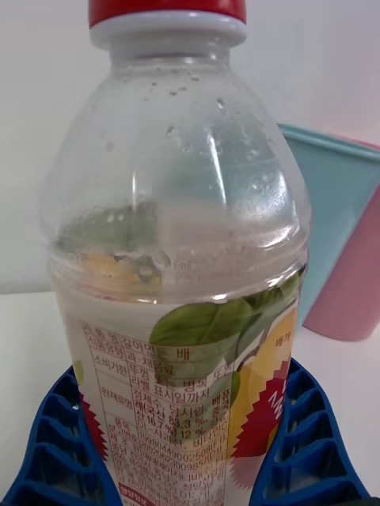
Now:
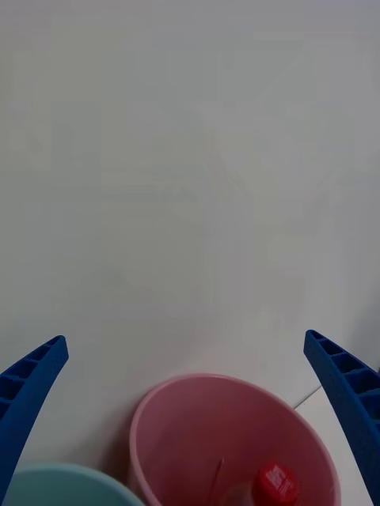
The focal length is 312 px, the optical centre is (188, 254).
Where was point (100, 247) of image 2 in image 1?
out of view
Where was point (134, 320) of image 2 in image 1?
[346, 55]
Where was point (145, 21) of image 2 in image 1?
out of view
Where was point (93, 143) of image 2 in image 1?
out of view
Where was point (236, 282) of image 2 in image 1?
out of view
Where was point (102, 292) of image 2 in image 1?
[339, 15]
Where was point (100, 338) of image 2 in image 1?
[326, 58]
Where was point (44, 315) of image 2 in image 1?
[309, 15]
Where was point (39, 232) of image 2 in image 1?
out of view
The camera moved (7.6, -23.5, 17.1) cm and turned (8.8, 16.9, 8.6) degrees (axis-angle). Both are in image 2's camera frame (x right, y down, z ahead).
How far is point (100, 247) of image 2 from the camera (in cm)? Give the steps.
Same point in image 1: out of view, so can't triangulate
Depth ≈ 20.3 cm
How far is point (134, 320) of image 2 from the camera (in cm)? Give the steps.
Same point in image 1: (346, 55)
Lens distortion: small
Without the rotation = (346, 55) rotated by (-8.8, -16.9, -8.6) degrees = (213, 118)
Disparity in y = 118 - 320 = -202 px
Pixels from centre = 118 - 254 = -136 px
Depth = (focal length · move down - pixels from centre · move ahead) / disparity = (312 · (-23.5) - (-136) · 17.1) / (-202) = (-7332 - (-2325.6)) / (-202) = -5006.4 / (-202) = 24.8 cm
